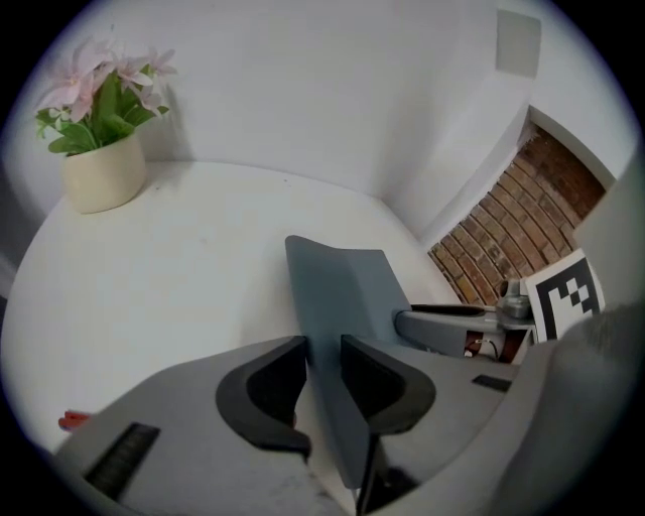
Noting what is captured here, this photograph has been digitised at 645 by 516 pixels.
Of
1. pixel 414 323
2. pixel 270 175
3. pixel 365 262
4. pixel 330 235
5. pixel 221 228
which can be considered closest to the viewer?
pixel 414 323

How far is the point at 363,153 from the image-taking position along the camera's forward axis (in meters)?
0.349

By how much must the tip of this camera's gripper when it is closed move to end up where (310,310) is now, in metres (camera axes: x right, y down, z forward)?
(-0.019, -0.006, 0.021)

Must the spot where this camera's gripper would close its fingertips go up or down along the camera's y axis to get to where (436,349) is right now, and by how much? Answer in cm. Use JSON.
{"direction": "down", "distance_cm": 2.9}

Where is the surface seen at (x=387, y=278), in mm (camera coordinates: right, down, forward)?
(87, 29, 196)

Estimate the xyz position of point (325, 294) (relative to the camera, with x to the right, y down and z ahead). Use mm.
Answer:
(2, 36, 144)

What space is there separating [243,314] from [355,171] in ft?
1.404

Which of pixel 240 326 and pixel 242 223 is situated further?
pixel 242 223

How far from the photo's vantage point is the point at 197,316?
9.5 centimetres

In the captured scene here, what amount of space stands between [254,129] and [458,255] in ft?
2.654

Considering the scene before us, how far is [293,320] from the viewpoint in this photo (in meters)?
0.131

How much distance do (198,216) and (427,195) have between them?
2.098ft

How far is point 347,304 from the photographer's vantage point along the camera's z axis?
0.485ft

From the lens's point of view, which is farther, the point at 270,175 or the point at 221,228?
the point at 270,175

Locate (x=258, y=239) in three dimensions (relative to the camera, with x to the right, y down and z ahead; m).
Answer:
(-0.076, -0.022, 0.171)

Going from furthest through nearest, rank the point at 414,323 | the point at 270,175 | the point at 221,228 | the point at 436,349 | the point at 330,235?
the point at 270,175 > the point at 330,235 > the point at 221,228 > the point at 414,323 > the point at 436,349

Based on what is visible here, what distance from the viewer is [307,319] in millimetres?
126

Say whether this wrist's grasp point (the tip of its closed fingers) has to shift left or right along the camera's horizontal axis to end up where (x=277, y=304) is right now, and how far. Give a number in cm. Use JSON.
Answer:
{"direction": "left", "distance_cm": 5.0}

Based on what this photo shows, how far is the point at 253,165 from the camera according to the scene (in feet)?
0.919

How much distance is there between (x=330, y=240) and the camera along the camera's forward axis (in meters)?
0.228

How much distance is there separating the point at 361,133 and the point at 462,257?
621 mm

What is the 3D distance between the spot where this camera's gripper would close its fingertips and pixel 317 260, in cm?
7.1

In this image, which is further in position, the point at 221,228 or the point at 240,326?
the point at 221,228

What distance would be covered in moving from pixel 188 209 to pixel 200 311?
5.35 inches

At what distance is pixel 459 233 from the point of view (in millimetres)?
523

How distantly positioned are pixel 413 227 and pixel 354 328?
52.8 centimetres

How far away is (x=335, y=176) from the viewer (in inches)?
14.97
